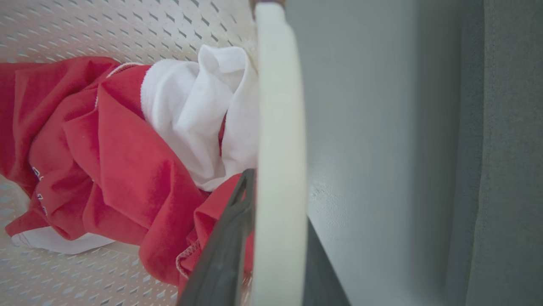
- Find the depth of the surface at (61, 168). (in centimetres) Number only.
= 16.0
- Along the viewing direction, how far away is the surface at (66, 135)? (in centimetres) Number only.
= 14.7
- how much behind the surface at (144, 157) is the surface at (398, 60)
(in centimetres) Number only.
= 9.2
- what depth is the surface at (397, 139) at
(in centimetres) Number only.
= 22.8
- I want to know how far the surface at (54, 199) is from the camera. (in centimetres) Number only.
= 16.4
- Judge whether the surface at (113, 171) lies more than 8.3cm away from the camera. Write 1 for yes and 0 for no.
= 1
